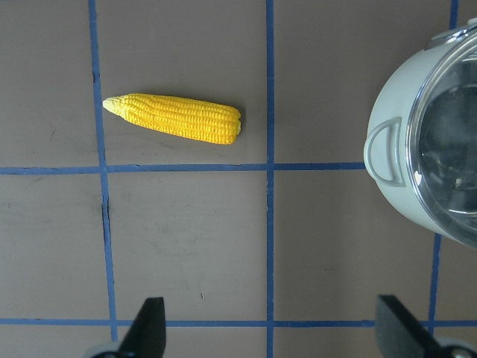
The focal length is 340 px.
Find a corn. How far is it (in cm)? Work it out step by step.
Location: (175, 118)
Edge pixels: (102, 102), (240, 128)
Apparent size = √((240 − 102)² + (128 − 102)²) = 140 px
Physical size ≈ 18.6 cm
Distance from the camera = focal length × physical size ÷ apparent size = 340 × 18.6 ÷ 140 = 45.2 cm
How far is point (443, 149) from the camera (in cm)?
42.6
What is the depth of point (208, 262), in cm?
50.8
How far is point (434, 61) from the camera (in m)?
0.345
